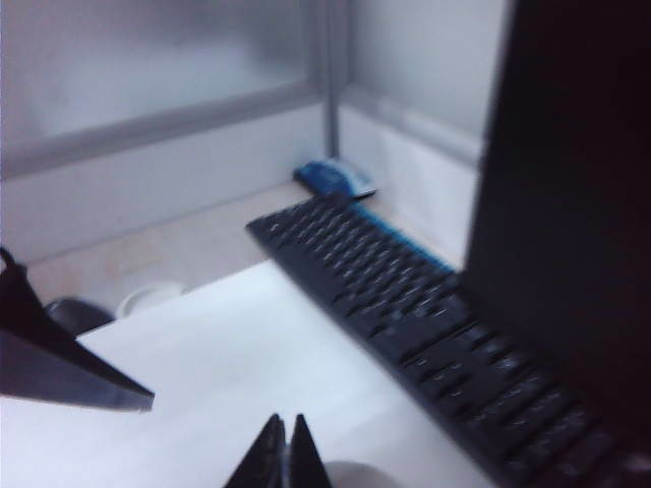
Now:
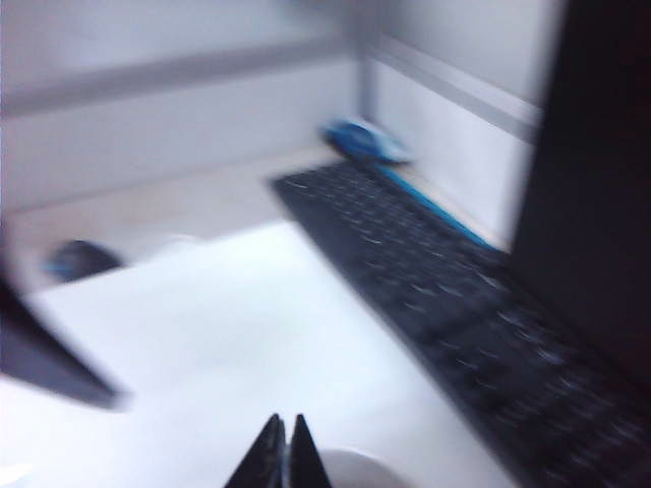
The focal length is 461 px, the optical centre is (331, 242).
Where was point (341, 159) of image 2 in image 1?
[310, 198]
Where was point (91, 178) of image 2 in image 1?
[73, 234]
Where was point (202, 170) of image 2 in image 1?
[180, 217]
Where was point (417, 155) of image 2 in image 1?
[380, 187]
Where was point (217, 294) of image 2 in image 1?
[206, 335]
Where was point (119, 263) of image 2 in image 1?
[109, 314]
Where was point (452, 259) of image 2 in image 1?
[417, 283]
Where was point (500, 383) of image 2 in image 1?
[467, 391]
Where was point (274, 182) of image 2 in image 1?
[250, 224]
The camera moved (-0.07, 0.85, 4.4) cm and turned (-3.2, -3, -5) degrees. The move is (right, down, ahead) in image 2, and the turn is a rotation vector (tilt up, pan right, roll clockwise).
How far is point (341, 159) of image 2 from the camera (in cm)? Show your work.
In image 1: (310, 198)
Lens distortion: small
Without the rotation = (310, 198) rotated by (3.2, 3, 5) degrees = (339, 171)
Shift in y = 171 − 159 = 12 px
Pixels from centre = 171 − 242 = -71 px
Depth = (focal length × move down − pixels from centre × move ahead) / shift = (461 × 0.85 − (-71) × 4.4) / 12 = (391.85 − (-312.4)) / 12 = 704.25 / 12 = 58.7 cm
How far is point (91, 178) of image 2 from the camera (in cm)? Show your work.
In image 1: (73, 234)
Lens distortion: small
Without the rotation = (73, 234) rotated by (3.2, 3, 5) degrees = (106, 188)
Shift in x = 106 − 91 = 15 px
Pixels from centre = 106 − 331 = -225 px
Depth = (focal length × move right − pixels from centre × move ahead) / shift = (461 × (-0.07) − (-225) × 4.4) / 15 = (-32.27 − (-990)) / 15 = 957.73 / 15 = 63.8 cm
